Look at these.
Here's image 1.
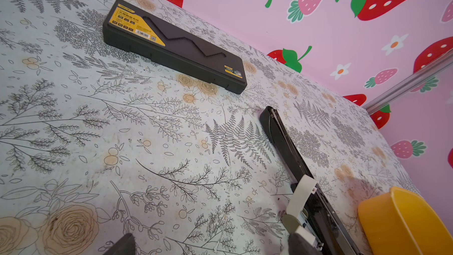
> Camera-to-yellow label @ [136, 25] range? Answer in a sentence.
The camera sees the yellow label @ [136, 25] at a depth of 10.4 in.
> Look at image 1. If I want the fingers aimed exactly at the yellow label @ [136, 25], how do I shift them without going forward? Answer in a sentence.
Aligning the claw with the yellow label @ [136, 25] in the tool frame takes 4.6 in to the left and 5.0 in up.
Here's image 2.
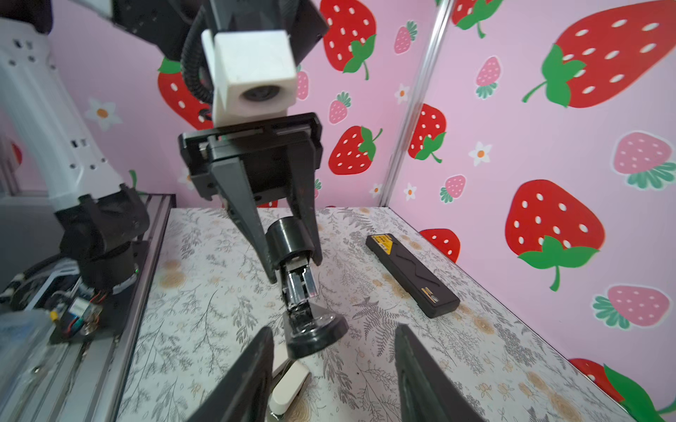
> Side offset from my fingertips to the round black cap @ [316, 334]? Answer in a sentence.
Measured sideways from the fingers, the position of the round black cap @ [316, 334] is 0.3 in to the left.
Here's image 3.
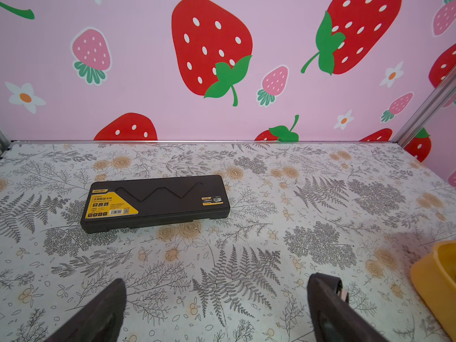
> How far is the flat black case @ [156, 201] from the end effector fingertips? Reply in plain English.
Straight-line range from the fingertips to the flat black case @ [156, 201]: 10.8 in.
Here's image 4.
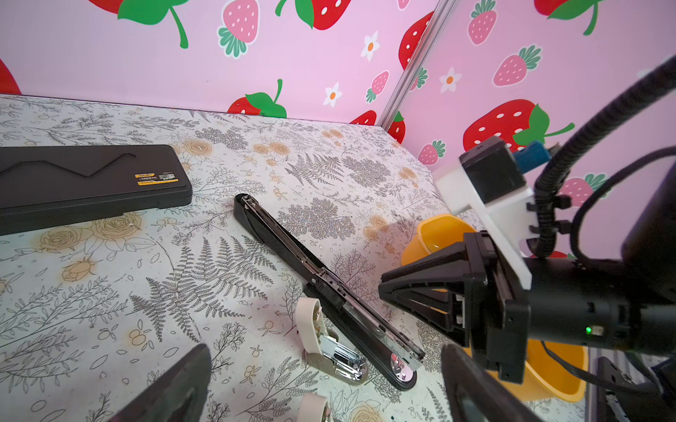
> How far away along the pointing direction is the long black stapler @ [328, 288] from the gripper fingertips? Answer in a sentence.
Along where the gripper points, the separation between its tips and the long black stapler @ [328, 288] is 5.7 in.
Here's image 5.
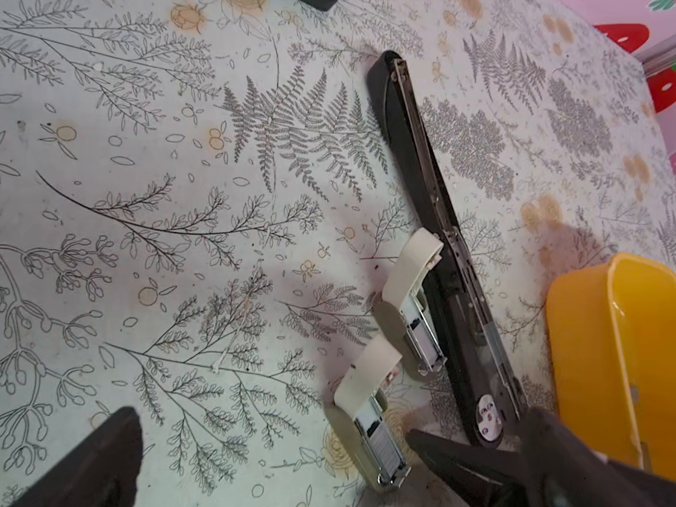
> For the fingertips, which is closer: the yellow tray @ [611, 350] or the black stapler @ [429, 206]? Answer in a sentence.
For the yellow tray @ [611, 350] versus the black stapler @ [429, 206], the item nearer the tool tip is the black stapler.
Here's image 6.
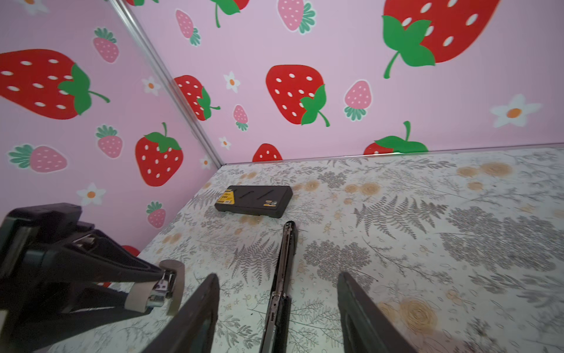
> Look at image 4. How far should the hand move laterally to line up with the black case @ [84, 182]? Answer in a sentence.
For the fingers to line up with the black case @ [84, 182], the hand should shift 9.6 in to the left.
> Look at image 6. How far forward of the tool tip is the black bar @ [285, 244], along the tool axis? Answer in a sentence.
The black bar @ [285, 244] lies ahead of the gripper tips, along the gripper axis, by 9.0 in.
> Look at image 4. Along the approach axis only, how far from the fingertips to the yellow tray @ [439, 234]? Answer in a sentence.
The approach depth from the fingertips to the yellow tray @ [439, 234] is about 12.4 in.
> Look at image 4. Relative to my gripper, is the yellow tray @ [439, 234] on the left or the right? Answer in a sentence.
Relative to my fingers, the yellow tray @ [439, 234] is on my right.
